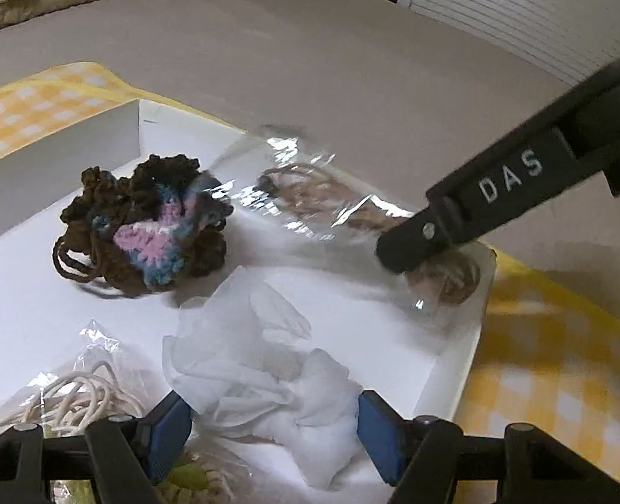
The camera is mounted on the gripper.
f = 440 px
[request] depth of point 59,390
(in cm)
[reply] About 13.1 centimetres
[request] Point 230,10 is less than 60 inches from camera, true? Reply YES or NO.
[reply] YES
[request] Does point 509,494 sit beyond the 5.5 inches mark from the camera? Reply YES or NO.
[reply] NO
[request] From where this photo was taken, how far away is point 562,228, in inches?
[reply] About 14.8 inches
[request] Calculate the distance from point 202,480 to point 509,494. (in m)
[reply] About 0.099 metres
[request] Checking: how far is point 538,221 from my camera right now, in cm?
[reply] About 37.2 centimetres
